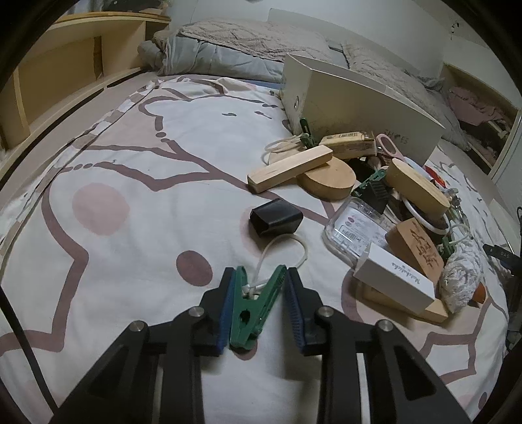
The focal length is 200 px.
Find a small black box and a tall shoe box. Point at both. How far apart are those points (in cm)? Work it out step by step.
Small black box: pixel (276, 217), depth ≈ 13.5 cm
Tall shoe box: pixel (359, 108), depth ≈ 23.6 cm
Gap in the image plane ≈ 21.7 cm
Depth gap = 23.6 − 13.5 = 10.1 cm
Straight-line distance = √(gap in the image plane² + depth gap²) = √(21.7² + 10.1²) = 23.9 cm
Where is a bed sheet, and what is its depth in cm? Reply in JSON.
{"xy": [130, 163], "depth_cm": 16.3}
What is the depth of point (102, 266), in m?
0.098
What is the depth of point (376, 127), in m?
0.258
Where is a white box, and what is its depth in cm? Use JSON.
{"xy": [395, 282], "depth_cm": 10.4}
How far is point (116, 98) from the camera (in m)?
0.338
